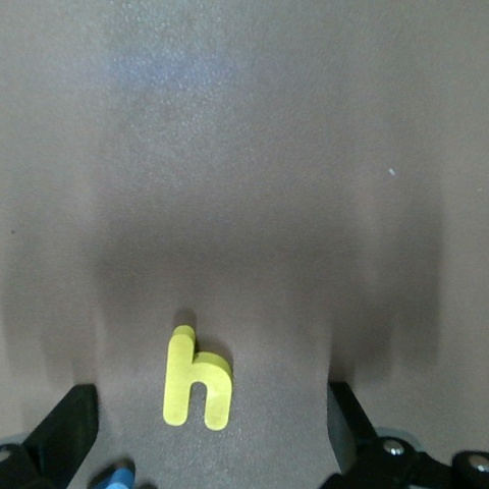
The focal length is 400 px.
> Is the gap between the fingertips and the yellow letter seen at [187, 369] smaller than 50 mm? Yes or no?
yes
